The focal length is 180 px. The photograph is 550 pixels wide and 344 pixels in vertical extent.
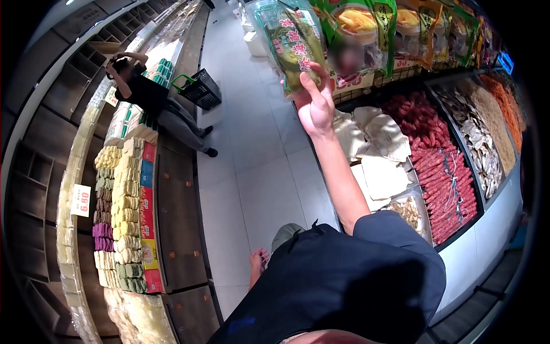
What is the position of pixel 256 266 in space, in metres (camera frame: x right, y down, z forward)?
(-0.036, 0.391, 0.668)

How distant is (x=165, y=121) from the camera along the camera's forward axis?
5.505ft

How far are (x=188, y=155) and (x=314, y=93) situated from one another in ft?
6.928

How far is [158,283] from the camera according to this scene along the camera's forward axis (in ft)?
3.678

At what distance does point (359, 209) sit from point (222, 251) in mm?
1776

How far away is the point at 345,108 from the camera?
2.481 feet

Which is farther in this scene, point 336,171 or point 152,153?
point 152,153

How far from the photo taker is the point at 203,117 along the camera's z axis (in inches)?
102.17

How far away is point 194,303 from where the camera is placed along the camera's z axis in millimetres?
1377

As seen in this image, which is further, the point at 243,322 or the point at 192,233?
the point at 192,233

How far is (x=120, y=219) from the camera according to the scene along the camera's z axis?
1.122 meters

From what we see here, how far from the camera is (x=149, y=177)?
1483 millimetres

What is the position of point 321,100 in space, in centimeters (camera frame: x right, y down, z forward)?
(10.3, -13.0, 28.8)

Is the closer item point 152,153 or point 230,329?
point 230,329

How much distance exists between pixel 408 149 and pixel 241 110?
2058mm

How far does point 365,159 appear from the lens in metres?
0.624

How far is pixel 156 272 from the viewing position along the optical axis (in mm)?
1179

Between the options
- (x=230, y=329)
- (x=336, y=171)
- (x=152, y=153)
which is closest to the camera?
(x=230, y=329)

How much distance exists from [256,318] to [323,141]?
1.169 feet

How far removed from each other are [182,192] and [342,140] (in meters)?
1.685

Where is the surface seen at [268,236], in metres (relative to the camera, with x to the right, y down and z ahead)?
(0.040, 0.611, 1.632)

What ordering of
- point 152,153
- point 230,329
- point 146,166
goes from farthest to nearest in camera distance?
point 152,153, point 146,166, point 230,329

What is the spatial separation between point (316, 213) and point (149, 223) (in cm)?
156.1
